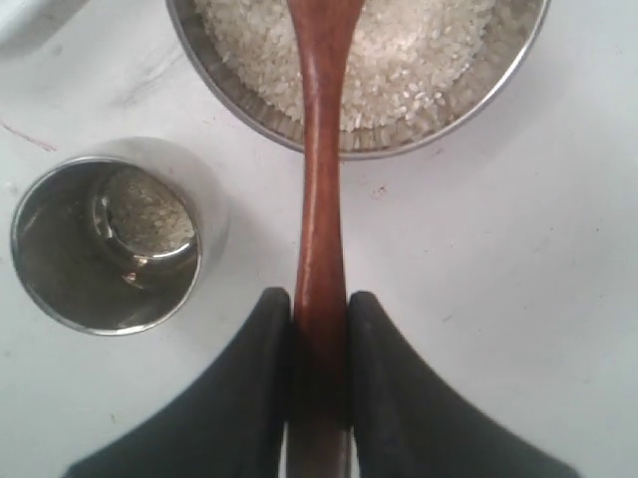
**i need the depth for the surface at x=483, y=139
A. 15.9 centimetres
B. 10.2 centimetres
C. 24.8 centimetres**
C. 24.8 centimetres

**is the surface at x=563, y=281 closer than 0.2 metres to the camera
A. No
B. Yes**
A. No

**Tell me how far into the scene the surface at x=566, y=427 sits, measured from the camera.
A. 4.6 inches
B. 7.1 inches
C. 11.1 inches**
C. 11.1 inches

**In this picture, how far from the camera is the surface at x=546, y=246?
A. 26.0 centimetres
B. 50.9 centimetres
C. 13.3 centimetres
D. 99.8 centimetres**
A. 26.0 centimetres

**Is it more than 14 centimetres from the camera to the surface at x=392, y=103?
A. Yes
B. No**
A. Yes

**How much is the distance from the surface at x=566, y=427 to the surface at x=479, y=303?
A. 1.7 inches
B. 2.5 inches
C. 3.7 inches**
C. 3.7 inches

